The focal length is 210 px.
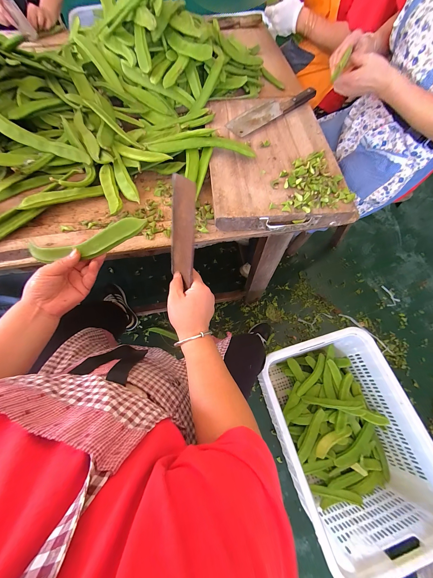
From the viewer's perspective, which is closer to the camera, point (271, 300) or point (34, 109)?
point (34, 109)

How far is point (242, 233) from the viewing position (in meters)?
0.499

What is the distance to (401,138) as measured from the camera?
0.599 meters

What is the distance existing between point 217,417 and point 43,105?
0.854 metres

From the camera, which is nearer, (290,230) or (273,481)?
(273,481)

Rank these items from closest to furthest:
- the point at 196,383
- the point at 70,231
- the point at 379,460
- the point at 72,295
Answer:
the point at 196,383 → the point at 72,295 → the point at 70,231 → the point at 379,460

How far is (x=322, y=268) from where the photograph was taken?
133.0 cm

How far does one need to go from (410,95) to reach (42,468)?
2.887ft

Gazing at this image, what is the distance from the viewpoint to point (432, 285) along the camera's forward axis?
50.57 inches

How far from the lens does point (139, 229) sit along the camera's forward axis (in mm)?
336

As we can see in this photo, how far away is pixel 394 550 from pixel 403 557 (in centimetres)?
2.3

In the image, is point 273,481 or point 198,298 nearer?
point 273,481

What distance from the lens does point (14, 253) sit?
468 mm

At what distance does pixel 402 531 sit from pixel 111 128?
4.644 feet

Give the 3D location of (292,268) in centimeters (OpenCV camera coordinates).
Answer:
(45.5, -12.1, 128.5)

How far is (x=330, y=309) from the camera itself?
1.175m

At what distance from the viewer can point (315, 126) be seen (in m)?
0.599

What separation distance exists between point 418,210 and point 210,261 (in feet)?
5.296

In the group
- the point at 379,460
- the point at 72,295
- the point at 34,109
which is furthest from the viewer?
the point at 379,460

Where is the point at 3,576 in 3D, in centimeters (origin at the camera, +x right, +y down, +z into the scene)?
(-10.1, 13.6, 10.2)

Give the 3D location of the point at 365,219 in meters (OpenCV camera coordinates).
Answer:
(1.035, -0.480, 1.487)

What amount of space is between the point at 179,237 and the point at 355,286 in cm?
125.5

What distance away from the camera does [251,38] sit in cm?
100.4
